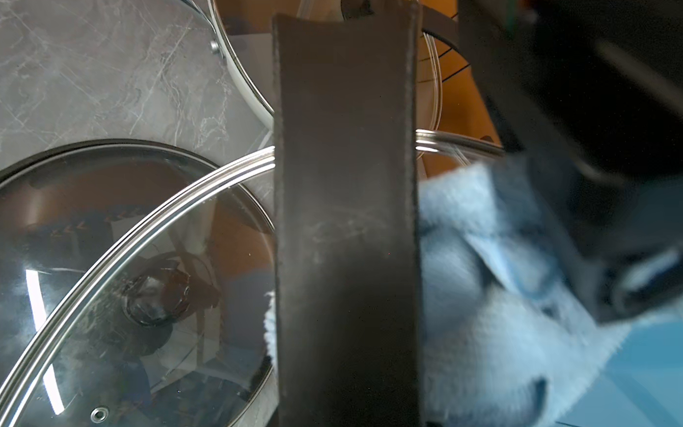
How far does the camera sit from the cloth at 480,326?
Close to 84 mm.
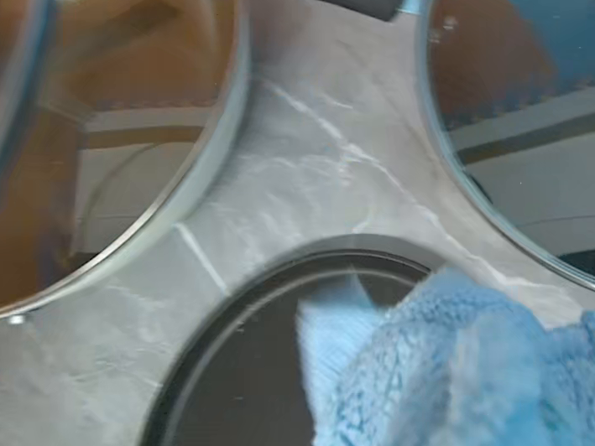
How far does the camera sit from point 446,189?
Close to 395 mm.
